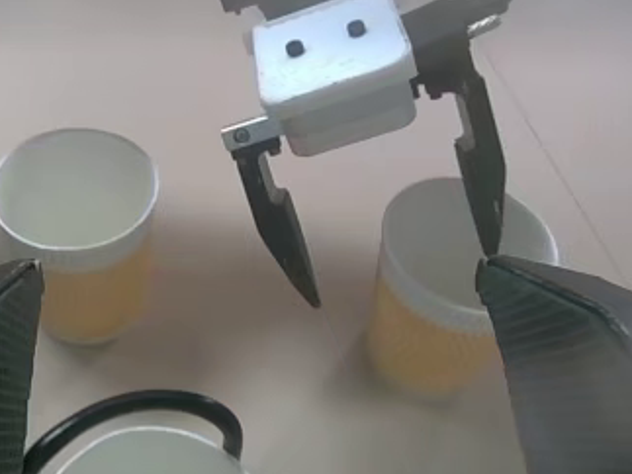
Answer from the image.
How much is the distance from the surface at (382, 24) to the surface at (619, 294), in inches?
Roughly 6.8 inches
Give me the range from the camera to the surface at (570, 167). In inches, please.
Roughly 19.5 inches
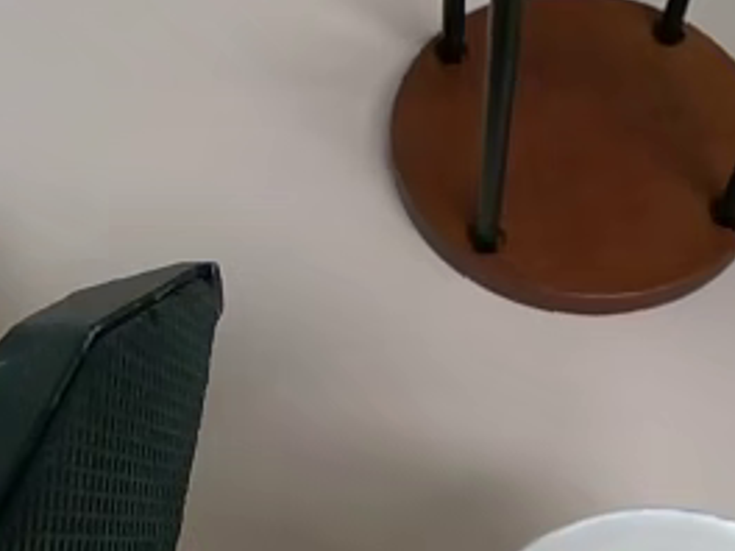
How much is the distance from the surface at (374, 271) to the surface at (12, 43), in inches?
Roughly 5.0 inches
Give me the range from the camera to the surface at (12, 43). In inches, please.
Roughly 12.6 inches
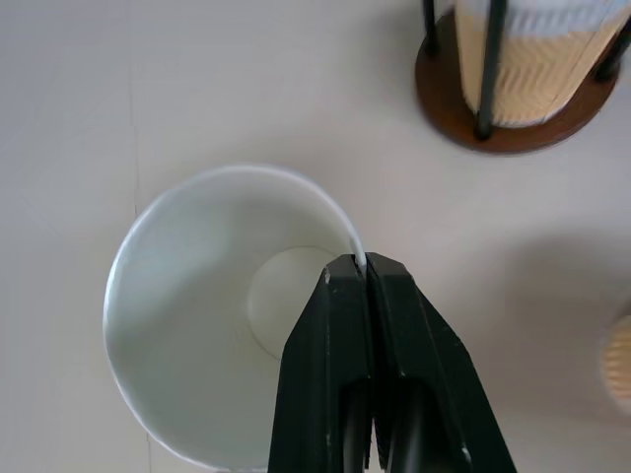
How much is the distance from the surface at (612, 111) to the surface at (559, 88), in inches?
Roughly 2.0 inches
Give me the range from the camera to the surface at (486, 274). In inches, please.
Roughly 8.0 inches
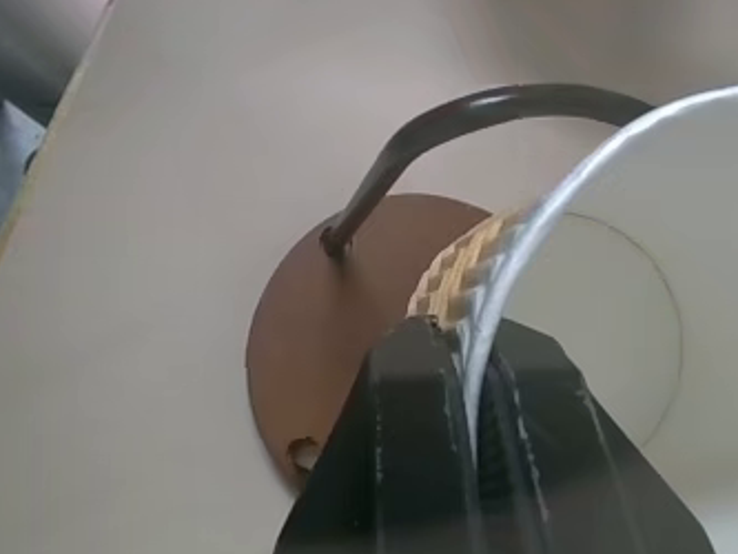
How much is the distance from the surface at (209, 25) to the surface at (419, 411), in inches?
Roughly 9.0 inches
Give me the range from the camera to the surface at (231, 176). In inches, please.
Roughly 10.6 inches
